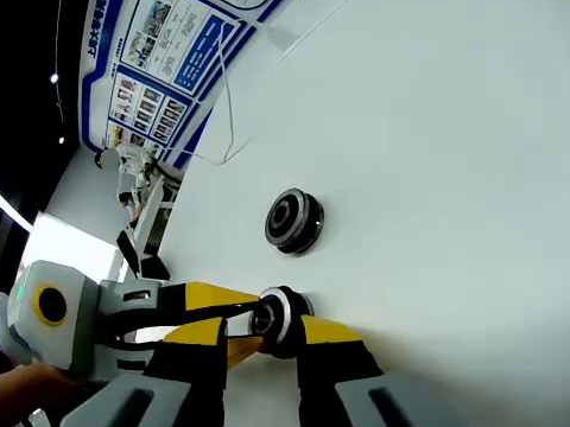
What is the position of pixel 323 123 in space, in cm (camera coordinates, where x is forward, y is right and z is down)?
(21.1, 3.5, -7.9)

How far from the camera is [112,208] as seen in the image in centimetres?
349.7

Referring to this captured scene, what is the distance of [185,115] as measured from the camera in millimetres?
2798

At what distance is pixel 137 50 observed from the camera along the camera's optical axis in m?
1.876

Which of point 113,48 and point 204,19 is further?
point 113,48

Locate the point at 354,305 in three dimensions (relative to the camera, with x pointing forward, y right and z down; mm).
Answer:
(119, 36, 47)

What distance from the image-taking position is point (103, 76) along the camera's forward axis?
212.5 centimetres

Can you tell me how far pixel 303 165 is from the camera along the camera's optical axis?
0.213 metres

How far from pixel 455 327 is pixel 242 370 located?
149 millimetres

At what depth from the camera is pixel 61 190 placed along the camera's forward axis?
300.3 cm

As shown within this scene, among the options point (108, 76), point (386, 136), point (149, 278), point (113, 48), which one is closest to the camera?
point (386, 136)

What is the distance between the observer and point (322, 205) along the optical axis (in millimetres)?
171

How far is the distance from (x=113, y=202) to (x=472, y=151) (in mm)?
4540

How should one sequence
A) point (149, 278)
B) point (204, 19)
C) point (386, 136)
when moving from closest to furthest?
point (386, 136), point (149, 278), point (204, 19)

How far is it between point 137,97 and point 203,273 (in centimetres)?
316.7

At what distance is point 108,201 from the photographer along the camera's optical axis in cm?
348.3

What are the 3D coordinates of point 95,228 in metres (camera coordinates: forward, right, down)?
(3.268, -3.088, 0.287)

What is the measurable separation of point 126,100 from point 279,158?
10.905 feet

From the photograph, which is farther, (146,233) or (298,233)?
(146,233)

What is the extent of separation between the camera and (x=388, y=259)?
0.375 feet

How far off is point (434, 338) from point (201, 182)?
51.3cm

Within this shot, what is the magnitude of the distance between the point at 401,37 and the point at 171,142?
3678mm

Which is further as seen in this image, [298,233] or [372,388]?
[298,233]
